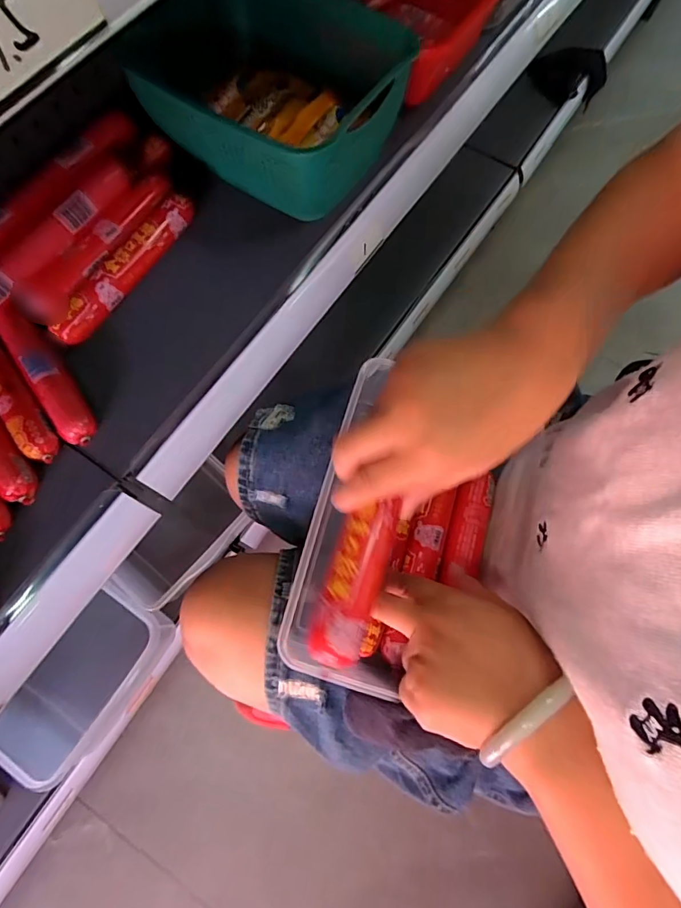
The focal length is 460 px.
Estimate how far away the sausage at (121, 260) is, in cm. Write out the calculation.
Endpoints: (187, 197), (57, 341)
True span: about 17.8 cm
Span in the image = sqrt((187 - 57)^2 + (341 - 197)^2) = 194 px
Distance from the camera = focal length * true span / span in the image = 460 * 17.8 / 194 = 42.2 cm
